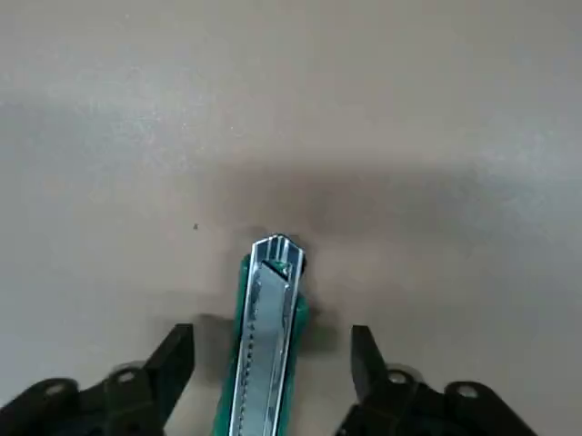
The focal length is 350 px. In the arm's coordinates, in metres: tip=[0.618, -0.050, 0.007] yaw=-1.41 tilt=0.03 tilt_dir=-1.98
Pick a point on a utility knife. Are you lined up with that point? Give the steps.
Utility knife: pixel (265, 335)
Where the gripper would land: (273, 337)
Gap right in the picture: about -0.003 m
Gap up in the picture: about 0.006 m
Picture right, in the arm's axes = (cos(yaw), sin(yaw)) = (cos(-1.41), sin(-1.41)) = (0.160, -0.987)
Picture up, in the arm's axes = (-sin(yaw), cos(yaw)) = (0.987, 0.160)
Move = gap right * picture right + gap up * picture up = -0.003 * (0.160, -0.987) + 0.006 * (0.987, 0.160) = (0.005, 0.004) m
Target = tip + move = (0.618, -0.050) + (0.005, 0.004) = (0.623, -0.046) m
Distance to move = sqrt(0.005^2 + 0.004^2) = 0.006 m
Lined up (within 0.02 m)? 0.006 < 0.02, so yes
